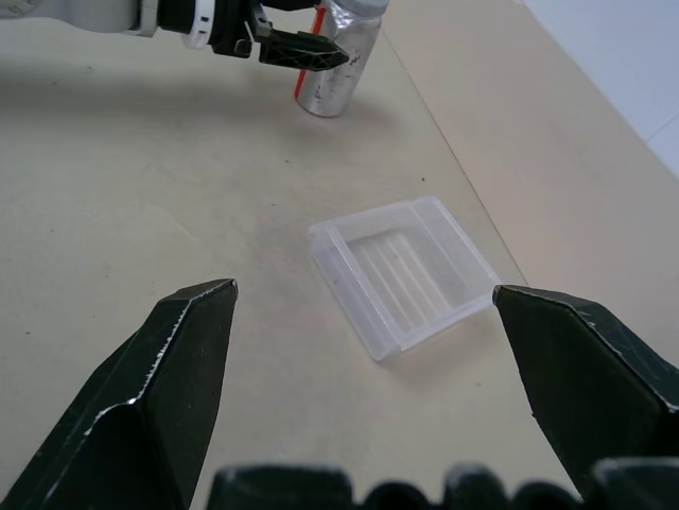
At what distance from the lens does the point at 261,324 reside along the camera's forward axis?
0.875 feet

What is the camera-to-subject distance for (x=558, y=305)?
7.8 cm

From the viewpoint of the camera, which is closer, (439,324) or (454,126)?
(439,324)

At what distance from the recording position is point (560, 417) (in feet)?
0.255

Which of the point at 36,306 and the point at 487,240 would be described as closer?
the point at 36,306

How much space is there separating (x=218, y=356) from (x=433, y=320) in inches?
9.31

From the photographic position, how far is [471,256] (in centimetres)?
32.2

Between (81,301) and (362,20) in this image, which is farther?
(362,20)

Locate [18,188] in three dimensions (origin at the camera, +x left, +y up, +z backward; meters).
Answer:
(0.197, 0.041, -0.261)

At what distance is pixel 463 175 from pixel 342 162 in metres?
0.137

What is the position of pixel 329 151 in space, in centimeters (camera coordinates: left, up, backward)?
(0.3, 9.2, -37.8)

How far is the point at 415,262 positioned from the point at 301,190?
0.108m

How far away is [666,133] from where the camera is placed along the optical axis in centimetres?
62.2

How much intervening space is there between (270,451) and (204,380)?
169 millimetres

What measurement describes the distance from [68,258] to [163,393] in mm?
228

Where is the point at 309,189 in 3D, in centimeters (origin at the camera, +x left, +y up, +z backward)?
(1.9, 5.3, -34.4)

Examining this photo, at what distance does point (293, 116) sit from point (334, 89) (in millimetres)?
45

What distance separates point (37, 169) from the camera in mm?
272

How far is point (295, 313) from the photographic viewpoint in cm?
27.9

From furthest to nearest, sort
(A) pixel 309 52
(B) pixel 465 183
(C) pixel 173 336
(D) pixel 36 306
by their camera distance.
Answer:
1. (B) pixel 465 183
2. (A) pixel 309 52
3. (D) pixel 36 306
4. (C) pixel 173 336

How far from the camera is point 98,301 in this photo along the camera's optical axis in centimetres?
24.1

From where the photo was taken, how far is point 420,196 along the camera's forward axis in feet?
1.275

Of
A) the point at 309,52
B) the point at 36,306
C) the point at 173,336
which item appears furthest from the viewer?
the point at 309,52
